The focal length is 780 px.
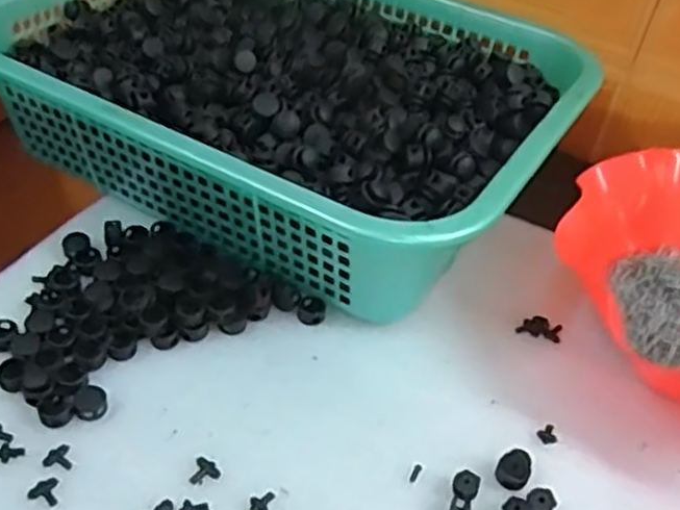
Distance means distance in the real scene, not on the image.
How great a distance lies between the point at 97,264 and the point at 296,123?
15.2 centimetres

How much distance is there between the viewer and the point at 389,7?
2.119 feet

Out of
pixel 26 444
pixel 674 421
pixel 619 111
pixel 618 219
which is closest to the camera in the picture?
pixel 26 444

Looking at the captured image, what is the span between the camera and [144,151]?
48.3cm

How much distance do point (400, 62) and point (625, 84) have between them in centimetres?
18.3

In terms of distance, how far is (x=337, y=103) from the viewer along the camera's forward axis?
0.53m

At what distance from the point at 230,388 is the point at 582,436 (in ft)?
0.65

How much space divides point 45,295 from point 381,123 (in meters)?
0.23

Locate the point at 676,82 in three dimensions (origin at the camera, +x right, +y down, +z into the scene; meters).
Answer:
(0.255, -0.131, 0.598)

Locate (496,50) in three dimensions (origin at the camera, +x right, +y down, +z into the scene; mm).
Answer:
(121, -159, 608)

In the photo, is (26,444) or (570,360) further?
(570,360)

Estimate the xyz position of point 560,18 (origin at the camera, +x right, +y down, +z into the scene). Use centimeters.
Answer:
(16.9, -18.2, 60.3)

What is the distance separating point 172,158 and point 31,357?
0.14 m

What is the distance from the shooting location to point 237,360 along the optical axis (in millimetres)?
456

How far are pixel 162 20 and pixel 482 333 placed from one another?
0.35 metres

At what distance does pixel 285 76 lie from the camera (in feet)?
1.78

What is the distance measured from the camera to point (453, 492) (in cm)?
39.7

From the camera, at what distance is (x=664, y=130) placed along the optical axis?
62.3cm

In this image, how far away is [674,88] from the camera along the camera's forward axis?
23.69 inches

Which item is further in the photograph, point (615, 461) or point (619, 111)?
point (619, 111)

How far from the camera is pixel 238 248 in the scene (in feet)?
1.62

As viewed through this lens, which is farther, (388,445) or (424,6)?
(424,6)

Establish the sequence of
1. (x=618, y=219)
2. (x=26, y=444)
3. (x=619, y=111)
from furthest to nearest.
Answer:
(x=619, y=111) > (x=618, y=219) > (x=26, y=444)
